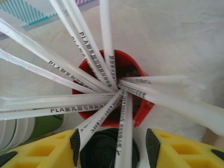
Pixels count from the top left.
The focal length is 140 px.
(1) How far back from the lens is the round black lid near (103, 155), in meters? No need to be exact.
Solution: about 0.23 m
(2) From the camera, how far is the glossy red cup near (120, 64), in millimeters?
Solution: about 198 mm
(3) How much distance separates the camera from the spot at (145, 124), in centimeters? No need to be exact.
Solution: about 25 cm
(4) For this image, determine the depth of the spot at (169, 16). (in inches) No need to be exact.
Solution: about 10 in
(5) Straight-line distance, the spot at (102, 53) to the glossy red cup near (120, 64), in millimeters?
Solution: about 39 mm
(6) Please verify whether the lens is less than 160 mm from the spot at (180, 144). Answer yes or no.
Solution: yes
